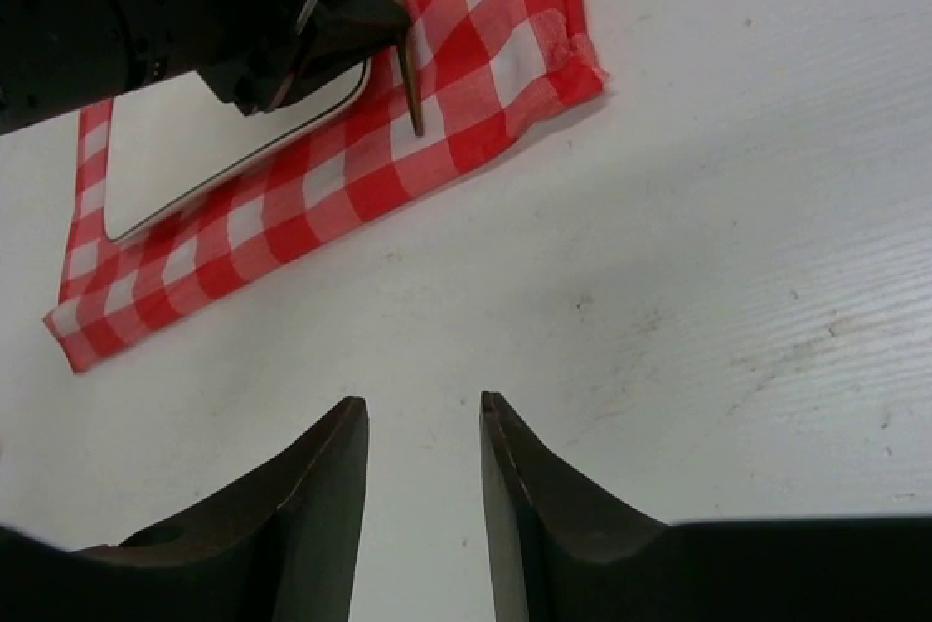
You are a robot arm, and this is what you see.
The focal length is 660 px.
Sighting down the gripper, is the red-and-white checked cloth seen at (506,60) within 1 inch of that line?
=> no
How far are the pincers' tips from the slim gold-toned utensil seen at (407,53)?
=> around 10.4 inches
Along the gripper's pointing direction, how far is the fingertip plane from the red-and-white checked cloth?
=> around 8.4 inches
